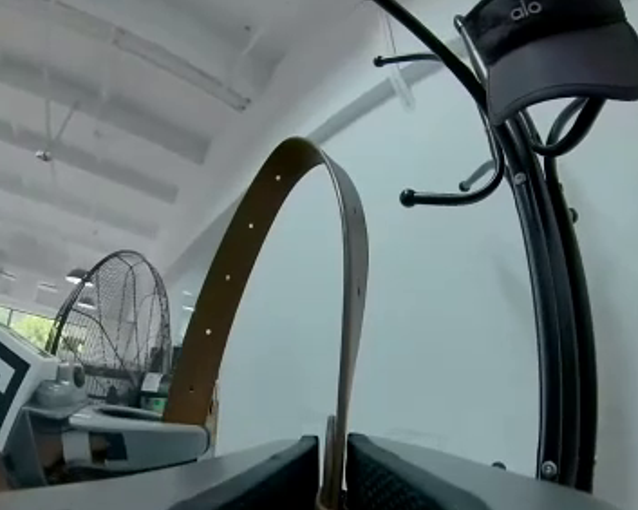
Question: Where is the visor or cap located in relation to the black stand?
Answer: It is hanging on the upper part of the black stand.

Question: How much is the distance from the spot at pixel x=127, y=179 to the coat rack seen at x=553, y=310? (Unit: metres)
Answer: 4.630m

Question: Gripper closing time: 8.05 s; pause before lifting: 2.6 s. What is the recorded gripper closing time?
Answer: 8.05 seconds

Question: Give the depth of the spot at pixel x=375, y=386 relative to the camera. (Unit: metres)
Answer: 0.584m

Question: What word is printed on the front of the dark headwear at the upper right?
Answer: Alo

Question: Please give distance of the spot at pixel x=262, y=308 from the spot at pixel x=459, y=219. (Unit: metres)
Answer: 0.821m

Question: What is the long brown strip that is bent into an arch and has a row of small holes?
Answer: It is a belt.

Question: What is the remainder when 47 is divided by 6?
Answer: The remainder is 5

